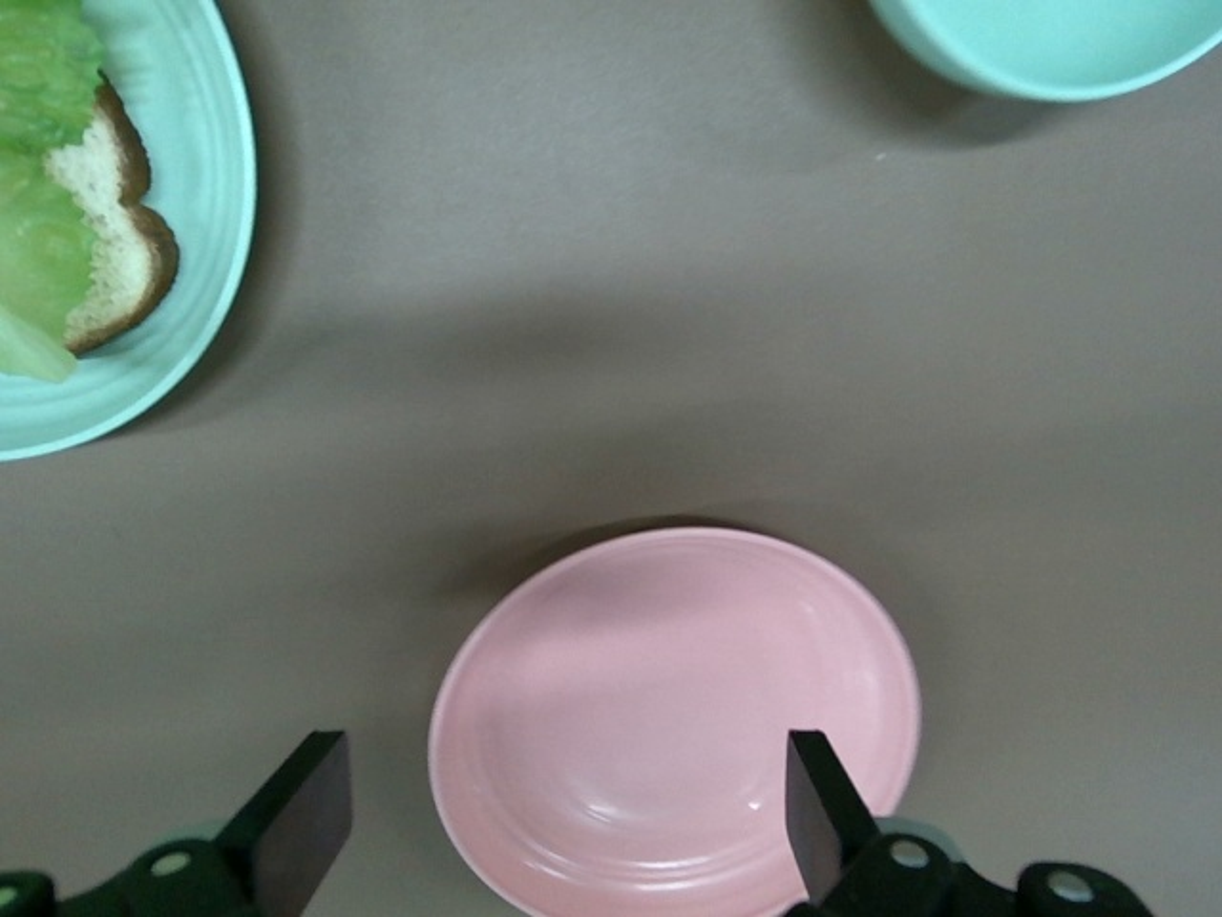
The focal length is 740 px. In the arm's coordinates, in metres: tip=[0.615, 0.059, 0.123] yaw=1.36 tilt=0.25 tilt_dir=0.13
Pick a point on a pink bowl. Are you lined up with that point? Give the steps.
Pink bowl: pixel (617, 711)
Going straight down, the gripper lands at: (560, 519)
Offset right in the picture ≈ 0.020 m
Offset up in the picture ≈ -0.088 m
Picture right, in the arm's axes = (cos(yaw), sin(yaw)) = (cos(1.36), sin(1.36)) = (0.209, 0.978)
Picture up, in the arm's axes = (-sin(yaw), cos(yaw)) = (-0.978, 0.209)
Move = offset right × picture right + offset up × picture up = 0.020 × (0.209, 0.978) + (-0.088) × (-0.978, 0.209) = (0.090, 0.001) m
Goal = tip + move = (0.615, 0.059) + (0.090, 0.001) = (0.705, 0.060) m
Distance to move = √(0.090² + 0.001²) = 0.090 m
Lined up (within 0.02 m)? 0.090 ≥ 0.02, so no
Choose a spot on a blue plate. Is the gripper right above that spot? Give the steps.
Blue plate: pixel (172, 62)
Going straight down, the gripper lands at: (560, 519)
Offset right in the picture ≈ -0.110 m
Offset up in the picture ≈ 0.160 m
Picture right, in the arm's axes = (cos(yaw), sin(yaw)) = (cos(1.36), sin(1.36)) = (0.209, 0.978)
Picture up, in the arm's axes = (-sin(yaw), cos(yaw)) = (-0.978, 0.209)
Move = offset right × picture right + offset up × picture up = -0.110 × (0.209, 0.978) + 0.160 × (-0.978, 0.209) = (-0.179, -0.074) m
Goal = tip + move = (0.615, 0.059) + (-0.179, -0.074) = (0.436, -0.015) m
Distance to move = √((-0.179)² + (-0.074)²) = 0.194 m
Lined up (within 0.02 m)? 0.194 ≥ 0.02, so no
